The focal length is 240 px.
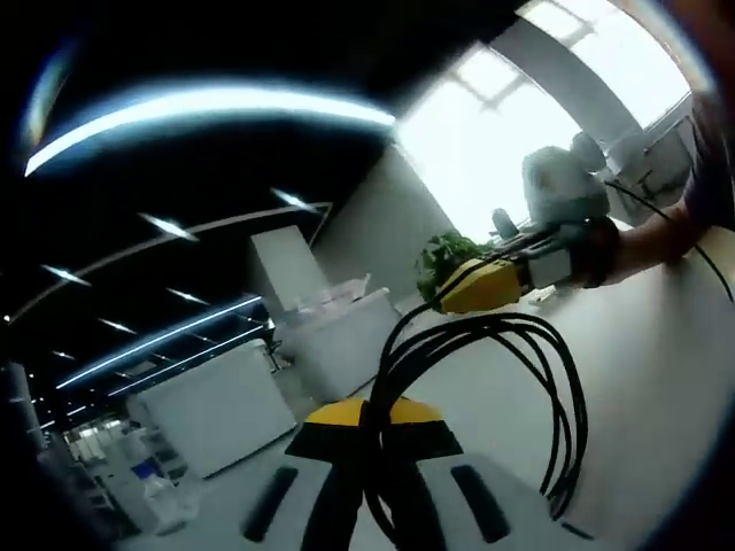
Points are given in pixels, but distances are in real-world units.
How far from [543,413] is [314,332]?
1.948ft

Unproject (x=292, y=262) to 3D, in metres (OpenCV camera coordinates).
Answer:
(-1.081, -0.230, 2.986)

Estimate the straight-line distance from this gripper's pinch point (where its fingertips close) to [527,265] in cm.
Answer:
11.9

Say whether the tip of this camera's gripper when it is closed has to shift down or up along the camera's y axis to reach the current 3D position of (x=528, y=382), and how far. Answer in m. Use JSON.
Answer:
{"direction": "down", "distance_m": 0.077}

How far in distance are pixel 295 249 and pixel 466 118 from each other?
2.64 metres

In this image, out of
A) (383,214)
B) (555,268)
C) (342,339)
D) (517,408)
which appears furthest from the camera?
(383,214)

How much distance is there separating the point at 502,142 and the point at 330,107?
166.5cm

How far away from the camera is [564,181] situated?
13.3 cm

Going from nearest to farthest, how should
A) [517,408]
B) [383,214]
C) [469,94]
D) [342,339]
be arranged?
[517,408] → [342,339] → [469,94] → [383,214]

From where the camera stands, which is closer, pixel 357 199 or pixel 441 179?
pixel 441 179

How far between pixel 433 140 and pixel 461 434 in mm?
2808

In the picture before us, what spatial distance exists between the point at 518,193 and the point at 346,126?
1.97 m

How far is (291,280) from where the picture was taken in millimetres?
2861

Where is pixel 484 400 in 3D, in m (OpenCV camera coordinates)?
(0.143, 0.160, 0.271)

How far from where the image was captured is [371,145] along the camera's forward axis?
9.170 feet

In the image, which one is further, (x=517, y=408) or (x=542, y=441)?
(x=517, y=408)

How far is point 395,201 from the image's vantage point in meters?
2.95

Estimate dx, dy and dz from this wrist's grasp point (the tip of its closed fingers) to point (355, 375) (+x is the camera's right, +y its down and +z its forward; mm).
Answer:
(-61, 240, 569)

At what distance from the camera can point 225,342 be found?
464.9cm

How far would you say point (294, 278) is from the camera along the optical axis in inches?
114.19

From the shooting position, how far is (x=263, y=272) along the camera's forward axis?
2.84 meters

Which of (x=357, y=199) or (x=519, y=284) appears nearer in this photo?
(x=519, y=284)

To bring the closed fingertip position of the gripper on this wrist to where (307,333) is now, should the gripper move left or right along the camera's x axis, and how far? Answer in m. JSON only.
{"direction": "left", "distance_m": 0.189}

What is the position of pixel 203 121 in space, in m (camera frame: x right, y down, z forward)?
(-1.468, -1.354, 1.322)

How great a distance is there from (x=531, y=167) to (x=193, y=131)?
2388mm

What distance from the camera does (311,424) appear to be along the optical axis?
7.9cm

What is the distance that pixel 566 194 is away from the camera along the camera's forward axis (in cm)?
13.4
